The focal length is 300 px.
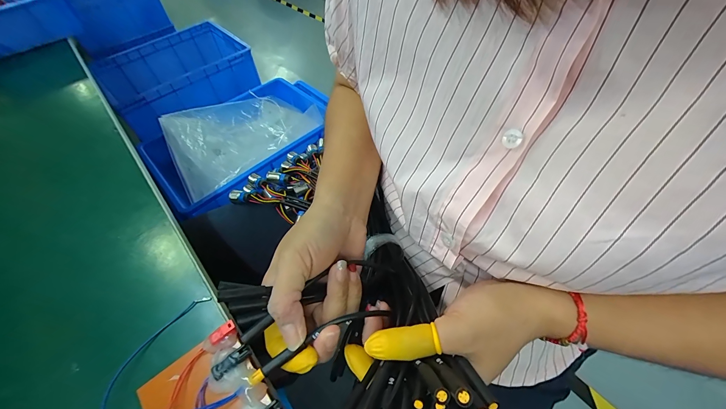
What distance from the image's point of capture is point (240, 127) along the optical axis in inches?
30.93

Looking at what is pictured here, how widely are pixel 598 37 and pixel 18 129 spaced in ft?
2.941

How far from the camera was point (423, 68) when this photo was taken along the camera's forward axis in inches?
8.34

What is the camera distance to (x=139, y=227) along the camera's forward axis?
117.6 centimetres

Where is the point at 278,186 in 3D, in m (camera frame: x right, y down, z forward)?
(-0.127, -0.028, 0.458)

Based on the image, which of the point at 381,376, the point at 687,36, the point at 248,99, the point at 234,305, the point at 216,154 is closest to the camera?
the point at 687,36

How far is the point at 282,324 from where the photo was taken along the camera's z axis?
0.211 metres

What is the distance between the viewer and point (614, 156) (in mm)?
161

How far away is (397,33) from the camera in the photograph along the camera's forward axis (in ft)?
0.705

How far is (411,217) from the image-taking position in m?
0.250

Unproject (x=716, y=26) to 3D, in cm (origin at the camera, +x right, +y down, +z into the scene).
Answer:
(14.9, -7.5, 12.9)

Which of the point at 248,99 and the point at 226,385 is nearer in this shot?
the point at 226,385

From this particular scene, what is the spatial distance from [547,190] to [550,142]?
29mm

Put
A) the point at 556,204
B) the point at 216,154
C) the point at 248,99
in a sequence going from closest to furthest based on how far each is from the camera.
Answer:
the point at 556,204, the point at 216,154, the point at 248,99

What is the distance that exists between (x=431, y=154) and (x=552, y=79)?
0.279 ft

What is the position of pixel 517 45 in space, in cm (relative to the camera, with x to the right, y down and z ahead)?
(9.3, -9.6, 18.4)

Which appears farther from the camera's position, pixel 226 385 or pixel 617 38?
pixel 226 385

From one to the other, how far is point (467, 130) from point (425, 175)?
0.044 metres

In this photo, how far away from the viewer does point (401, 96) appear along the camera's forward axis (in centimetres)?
23.3

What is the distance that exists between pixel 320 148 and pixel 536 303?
363 millimetres

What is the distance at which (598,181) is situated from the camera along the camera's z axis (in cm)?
16.6

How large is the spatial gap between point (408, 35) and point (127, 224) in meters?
1.282

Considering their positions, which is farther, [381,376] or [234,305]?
[234,305]
